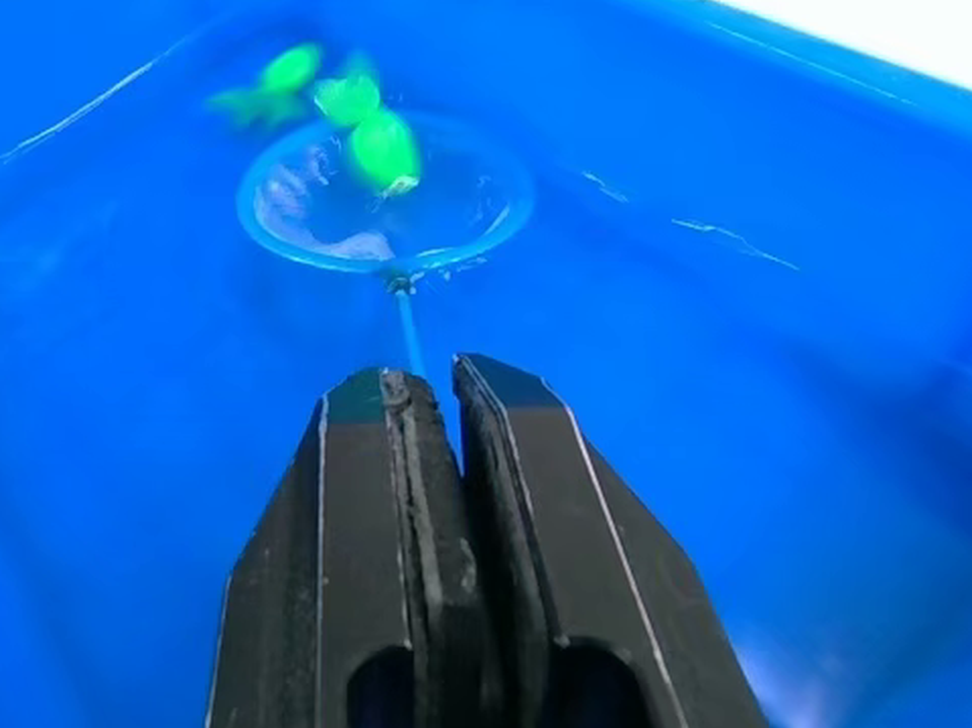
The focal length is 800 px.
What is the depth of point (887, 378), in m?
0.165
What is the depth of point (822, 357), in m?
0.172
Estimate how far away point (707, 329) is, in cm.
18.4
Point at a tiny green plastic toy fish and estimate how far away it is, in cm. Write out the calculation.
Location: (272, 102)
Endpoints: (234, 120), (317, 69)
Apparent size = √((317 − 234)² + (120 − 69)²) = 97 px
Real size ≈ 3.4 cm
Distance from the camera = focal length × real size / apparent size = 800 × 3.4 / 97 = 28.0 cm
